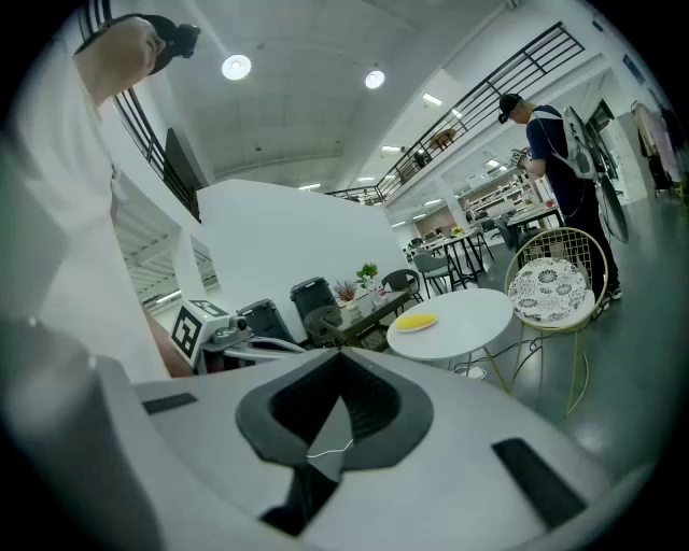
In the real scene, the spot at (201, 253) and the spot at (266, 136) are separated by 13 ft, point to point.
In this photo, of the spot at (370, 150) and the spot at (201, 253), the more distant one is the spot at (370, 150).
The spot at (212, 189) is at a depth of 9 ft.
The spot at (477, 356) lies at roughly 3 ft from the camera.
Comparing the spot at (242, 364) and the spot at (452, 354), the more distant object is the spot at (452, 354).
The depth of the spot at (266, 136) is 13 ft.
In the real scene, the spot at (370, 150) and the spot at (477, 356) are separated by 20 ft, point to point.
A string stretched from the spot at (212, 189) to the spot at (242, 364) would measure 13 ft.
